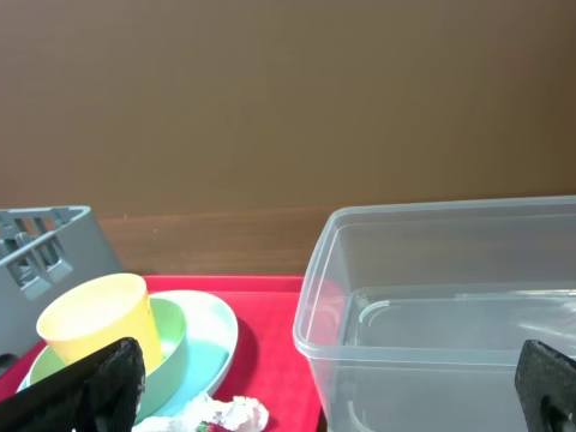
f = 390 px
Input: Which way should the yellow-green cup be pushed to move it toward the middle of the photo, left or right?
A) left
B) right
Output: B) right
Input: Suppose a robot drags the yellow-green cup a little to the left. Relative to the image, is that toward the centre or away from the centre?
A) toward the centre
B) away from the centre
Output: B) away from the centre
